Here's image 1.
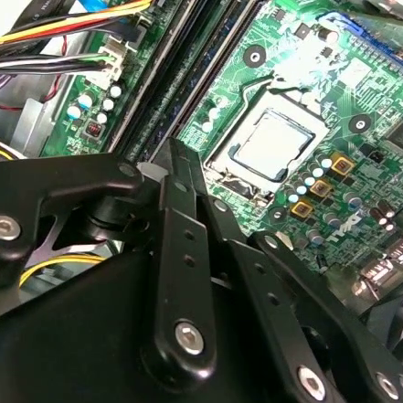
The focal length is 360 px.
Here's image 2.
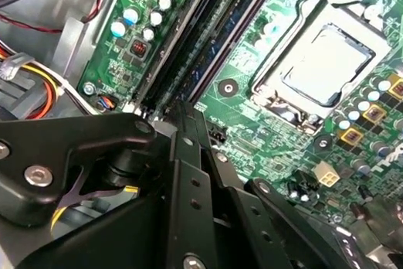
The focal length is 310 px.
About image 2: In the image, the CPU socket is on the right.
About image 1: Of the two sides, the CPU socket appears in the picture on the right.
